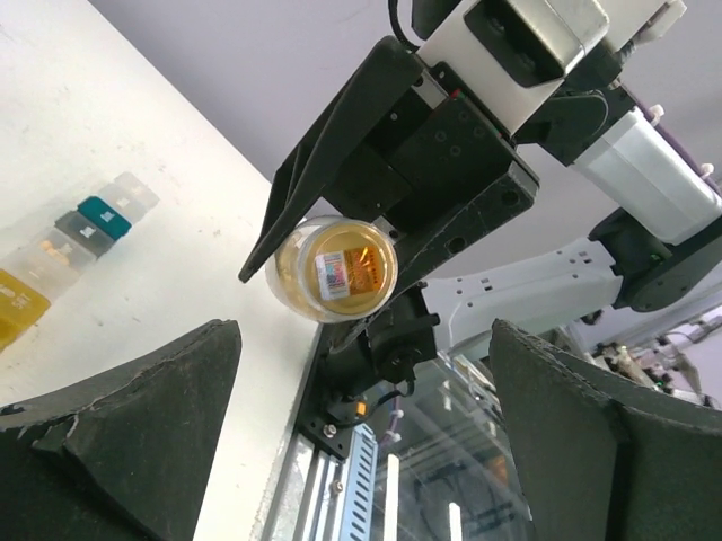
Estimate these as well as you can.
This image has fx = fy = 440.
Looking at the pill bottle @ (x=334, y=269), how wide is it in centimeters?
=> 5.0 cm.
